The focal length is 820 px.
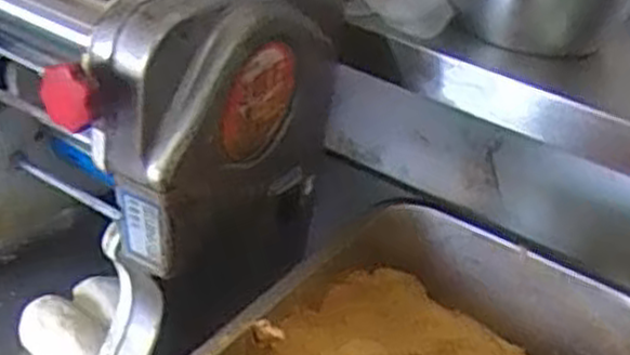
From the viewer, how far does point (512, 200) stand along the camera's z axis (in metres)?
1.057

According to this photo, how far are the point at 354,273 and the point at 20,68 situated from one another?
0.337 m

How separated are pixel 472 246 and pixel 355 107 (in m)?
0.329

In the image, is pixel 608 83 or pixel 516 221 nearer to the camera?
pixel 608 83

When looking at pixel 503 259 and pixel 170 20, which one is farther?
pixel 503 259

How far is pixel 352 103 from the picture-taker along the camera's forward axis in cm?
103.0

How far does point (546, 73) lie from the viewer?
30.49 inches

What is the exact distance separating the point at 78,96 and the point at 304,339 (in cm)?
26.2

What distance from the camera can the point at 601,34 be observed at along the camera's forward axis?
744 mm

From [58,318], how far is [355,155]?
0.534 meters

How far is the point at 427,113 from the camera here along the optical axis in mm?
1027

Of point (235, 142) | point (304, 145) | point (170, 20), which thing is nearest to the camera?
point (170, 20)

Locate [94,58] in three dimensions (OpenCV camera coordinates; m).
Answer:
(-0.149, -0.080, 0.542)

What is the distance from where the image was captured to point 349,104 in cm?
103.4

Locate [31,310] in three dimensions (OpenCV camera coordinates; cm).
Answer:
(-24.9, 11.6, 71.5)

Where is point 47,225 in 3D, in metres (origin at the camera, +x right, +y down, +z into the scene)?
(-0.282, 0.051, 0.853)

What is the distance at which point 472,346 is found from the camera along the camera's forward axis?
72.5 cm

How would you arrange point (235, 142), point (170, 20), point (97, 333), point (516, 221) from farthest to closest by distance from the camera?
point (516, 221) > point (97, 333) > point (235, 142) > point (170, 20)

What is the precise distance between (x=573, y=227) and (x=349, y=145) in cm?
29.9

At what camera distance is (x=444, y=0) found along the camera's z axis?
0.768 metres

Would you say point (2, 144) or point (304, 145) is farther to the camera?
point (304, 145)

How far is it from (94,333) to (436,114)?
0.509 meters

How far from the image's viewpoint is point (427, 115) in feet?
3.385
